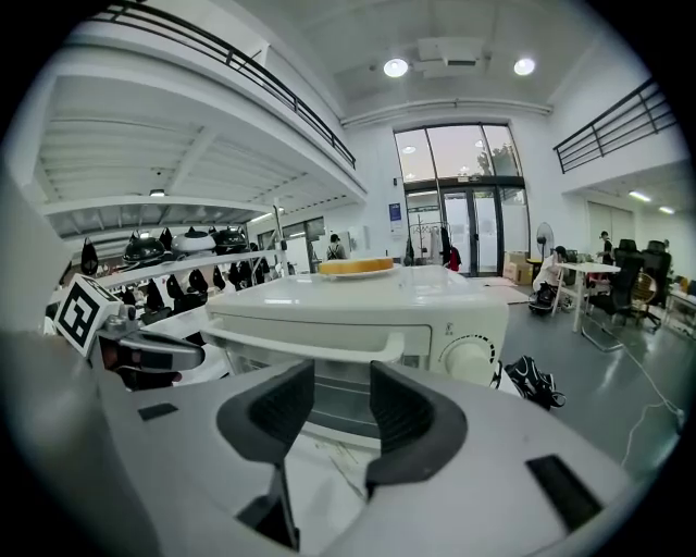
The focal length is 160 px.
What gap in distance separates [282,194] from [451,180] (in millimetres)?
4237

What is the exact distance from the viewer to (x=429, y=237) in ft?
12.738

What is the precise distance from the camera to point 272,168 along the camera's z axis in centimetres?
225.8

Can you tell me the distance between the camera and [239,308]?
207mm

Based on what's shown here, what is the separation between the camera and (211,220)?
1295 millimetres

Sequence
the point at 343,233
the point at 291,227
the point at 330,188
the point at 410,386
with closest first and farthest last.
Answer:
1. the point at 410,386
2. the point at 330,188
3. the point at 343,233
4. the point at 291,227

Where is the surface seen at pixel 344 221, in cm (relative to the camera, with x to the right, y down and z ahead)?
(-1.5, -171.0, 456.9)

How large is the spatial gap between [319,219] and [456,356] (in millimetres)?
5364

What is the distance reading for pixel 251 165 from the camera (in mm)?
2016

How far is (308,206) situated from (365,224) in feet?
6.089

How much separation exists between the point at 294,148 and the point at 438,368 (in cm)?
231.0

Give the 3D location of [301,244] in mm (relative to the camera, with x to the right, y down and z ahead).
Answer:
(-1473, -1246, 5448)

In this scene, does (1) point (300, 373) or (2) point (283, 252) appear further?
(2) point (283, 252)

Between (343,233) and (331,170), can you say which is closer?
(331,170)

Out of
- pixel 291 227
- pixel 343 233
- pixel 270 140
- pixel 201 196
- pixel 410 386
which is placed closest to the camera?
pixel 410 386

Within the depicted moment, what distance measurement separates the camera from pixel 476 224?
11.651 feet

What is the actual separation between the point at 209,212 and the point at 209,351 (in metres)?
1.205

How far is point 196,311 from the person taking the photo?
1129mm

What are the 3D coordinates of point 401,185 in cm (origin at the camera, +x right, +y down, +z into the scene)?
(148.8, -247.7, 378.9)

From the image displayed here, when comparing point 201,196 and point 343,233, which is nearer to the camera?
point 201,196

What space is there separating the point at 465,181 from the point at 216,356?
5.798 meters

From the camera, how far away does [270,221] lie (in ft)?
17.821

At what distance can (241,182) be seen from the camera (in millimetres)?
2386
